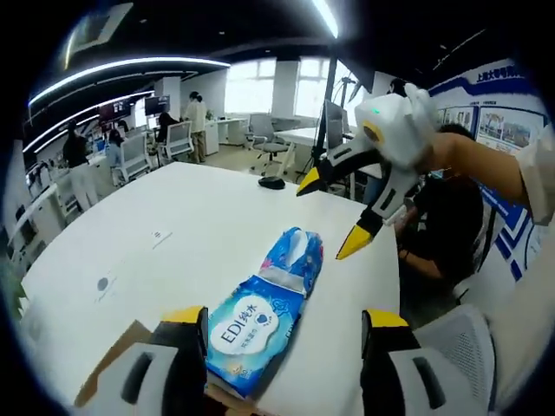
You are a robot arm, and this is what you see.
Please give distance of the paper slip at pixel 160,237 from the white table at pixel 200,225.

roughly 0.119 m

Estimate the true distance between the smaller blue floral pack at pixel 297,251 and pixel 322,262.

roughly 0.095 m

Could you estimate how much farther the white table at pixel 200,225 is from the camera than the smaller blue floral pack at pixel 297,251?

roughly 0.133 m

